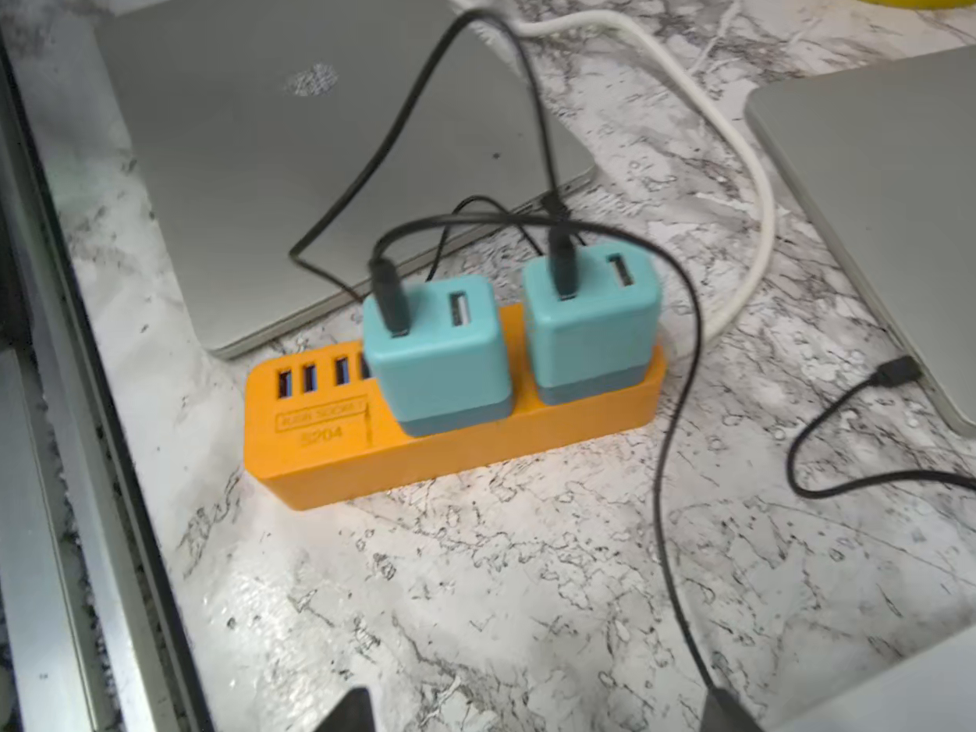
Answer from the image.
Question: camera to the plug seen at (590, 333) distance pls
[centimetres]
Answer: Depth: 16.4 cm.

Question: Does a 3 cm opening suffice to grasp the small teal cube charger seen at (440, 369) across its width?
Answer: no

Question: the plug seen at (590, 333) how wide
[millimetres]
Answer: Around 42 mm, I'd say.

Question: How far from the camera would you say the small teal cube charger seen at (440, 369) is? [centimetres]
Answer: Somewhere near 16.1 cm.

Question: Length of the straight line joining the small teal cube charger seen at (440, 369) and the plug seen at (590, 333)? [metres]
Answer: Approximately 0.048 m.

